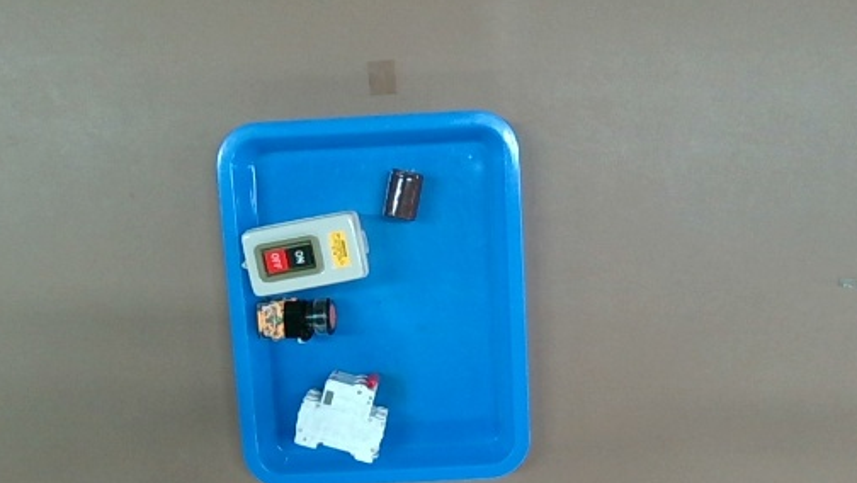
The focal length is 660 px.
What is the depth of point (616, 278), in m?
0.61
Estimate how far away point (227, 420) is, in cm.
63.2
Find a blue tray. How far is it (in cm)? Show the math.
Pixel: (432, 322)
Edge pixels: (365, 118), (384, 482)
Size in pixels = sqrt((384 - 365)**2 + (482 - 118)**2) = 364 px
Actual size ~ 32.8 cm
Distance = focal length * actual size / size in pixels = 660 * 32.8 / 364 = 59.5 cm
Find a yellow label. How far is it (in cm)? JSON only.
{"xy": [339, 245], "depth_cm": 55.7}
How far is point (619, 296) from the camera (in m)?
0.61
